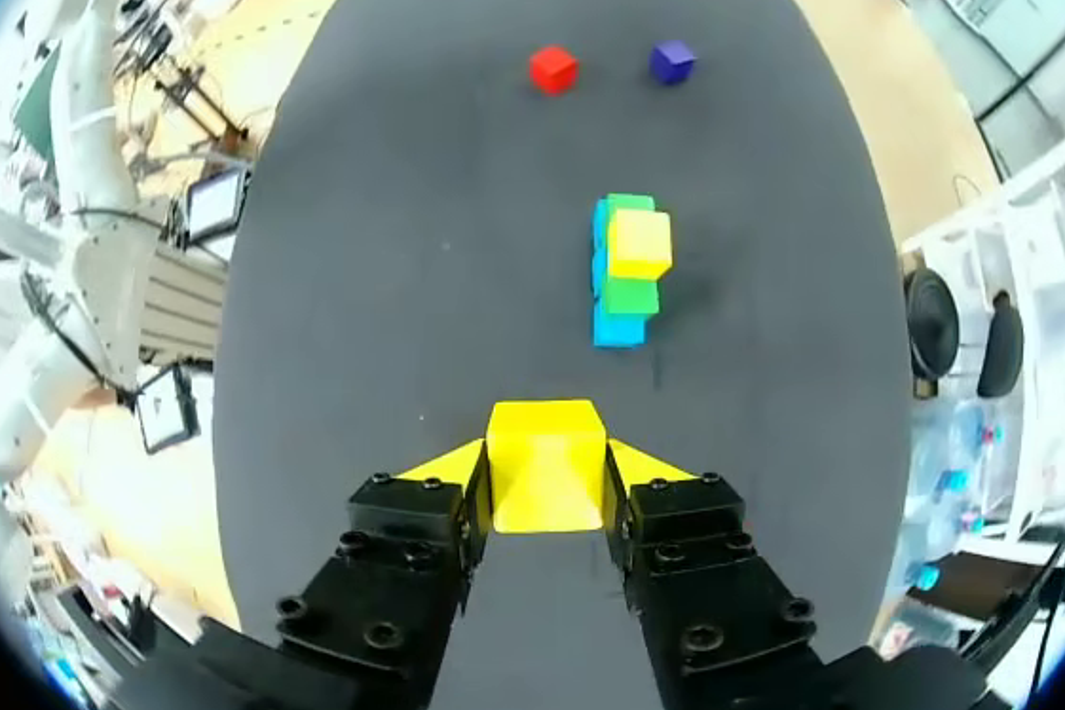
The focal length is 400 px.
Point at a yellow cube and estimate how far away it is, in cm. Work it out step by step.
Pixel: (638, 232)
Opposite edges: (608, 244), (671, 244)
Size in the image = 671 − 608 = 63 px
Physical size ≈ 3.4 cm
Distance from the camera = focal length × physical size / size in the image = 400 × 3.4 / 63 = 21.6 cm
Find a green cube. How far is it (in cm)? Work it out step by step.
Pixel: (627, 295)
Opposite edges: (602, 295), (657, 298)
Size in the image = √((657 − 602)² + (298 − 295)²) = 55 px
Physical size ≈ 3.3 cm
Distance from the camera = focal length × physical size / size in the image = 400 × 3.3 / 55 = 24.0 cm
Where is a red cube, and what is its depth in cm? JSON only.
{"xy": [555, 67], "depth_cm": 31.1}
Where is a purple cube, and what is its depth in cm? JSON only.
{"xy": [672, 57], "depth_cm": 32.3}
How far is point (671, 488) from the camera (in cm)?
7.3
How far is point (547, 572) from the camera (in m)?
0.245
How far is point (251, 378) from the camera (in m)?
0.263
